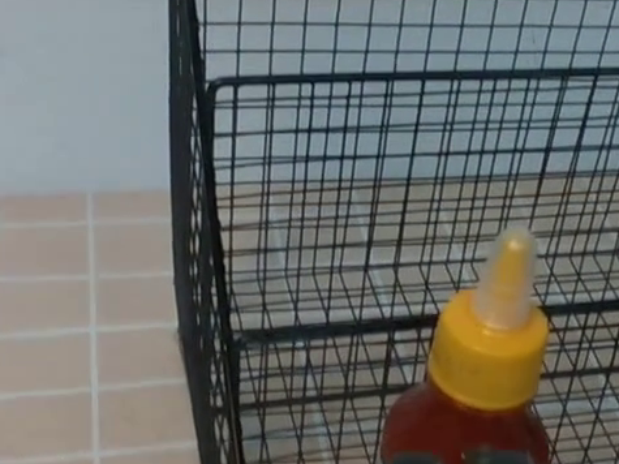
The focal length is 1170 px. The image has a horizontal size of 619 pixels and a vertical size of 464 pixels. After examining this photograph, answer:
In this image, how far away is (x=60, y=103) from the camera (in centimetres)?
62.8

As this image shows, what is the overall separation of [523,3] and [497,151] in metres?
0.089

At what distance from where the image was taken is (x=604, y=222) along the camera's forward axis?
0.671 meters

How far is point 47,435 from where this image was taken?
20.59 inches

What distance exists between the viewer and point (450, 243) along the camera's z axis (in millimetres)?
646

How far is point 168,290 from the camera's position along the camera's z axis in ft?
1.985

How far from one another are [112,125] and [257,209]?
8.9 centimetres

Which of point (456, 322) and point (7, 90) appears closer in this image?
point (456, 322)

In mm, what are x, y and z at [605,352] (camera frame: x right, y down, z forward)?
(150, 61, 585)

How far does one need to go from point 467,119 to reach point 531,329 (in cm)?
35.8

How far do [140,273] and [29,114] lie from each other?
0.334 ft

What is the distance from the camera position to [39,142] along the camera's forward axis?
64.2 cm

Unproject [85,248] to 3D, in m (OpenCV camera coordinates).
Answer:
(-0.115, 0.009, 0.627)

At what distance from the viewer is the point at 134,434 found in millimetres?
525

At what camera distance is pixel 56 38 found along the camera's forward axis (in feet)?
1.979

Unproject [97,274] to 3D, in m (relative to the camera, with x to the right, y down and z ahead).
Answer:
(-0.106, 0.022, 0.611)

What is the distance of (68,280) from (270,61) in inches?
5.99

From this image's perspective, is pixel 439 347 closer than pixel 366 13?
Yes

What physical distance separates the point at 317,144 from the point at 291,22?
0.253ft

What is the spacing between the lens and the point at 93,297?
59.6 centimetres
